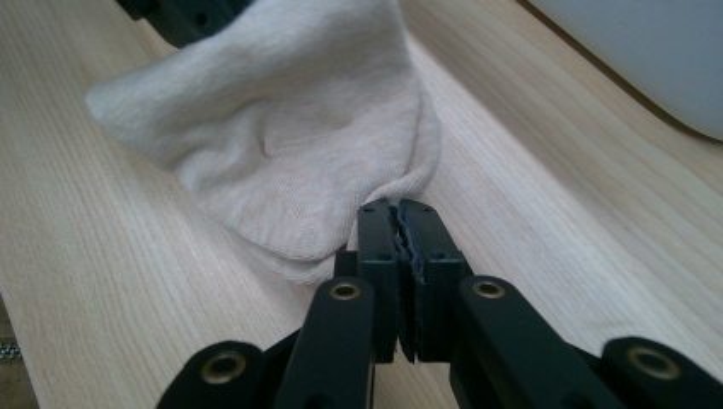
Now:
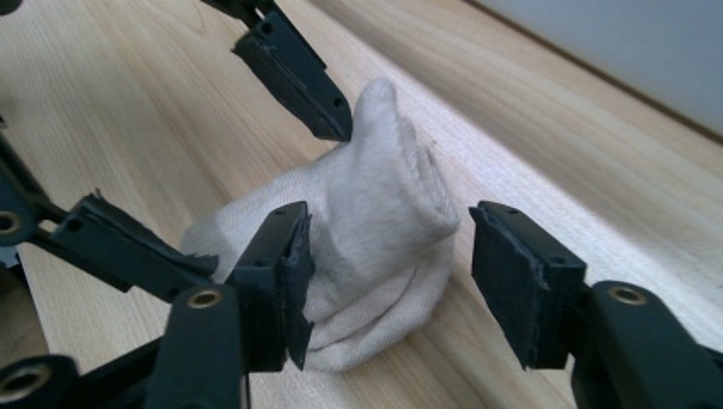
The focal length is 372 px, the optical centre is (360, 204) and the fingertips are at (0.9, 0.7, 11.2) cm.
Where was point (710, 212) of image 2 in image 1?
[630, 166]
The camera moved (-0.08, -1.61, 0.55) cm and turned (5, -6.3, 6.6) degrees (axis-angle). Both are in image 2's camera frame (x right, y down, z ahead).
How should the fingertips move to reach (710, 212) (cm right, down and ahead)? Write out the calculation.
Same point in image 1: (630, 166)
Lens distortion: small
With the camera's turn undone = (630, 166) rotated by (-5, 6.3, -6.6) degrees = (690, 161)
Shift in y = 161 - 212 = -51 px
Pixels from centre = 161 - 204 = -43 px
Depth = (focal length * move down - pixels from centre * move ahead) / shift = (372 * (-1.61) - (-43) * 0.55) / (-51) = (-598.92 - (-23.65)) / (-51) = -575.27 / (-51) = 11.3 cm
Right of the camera = (x - centre x) * depth / focal length = (710 - 360) * 11.3 / 372 = 10.6 cm
Down from the camera = (y - centre y) * depth / focal length = (212 - 204) * 11.3 / 372 = 0.2 cm
Offset = (right, down, depth) - fingertips = (10.6, 0.2, 11.3) - (0.9, 0.7, 11.2) = (9.7, -0.5, 0.1) cm
Is that point where the fingertips would close? no
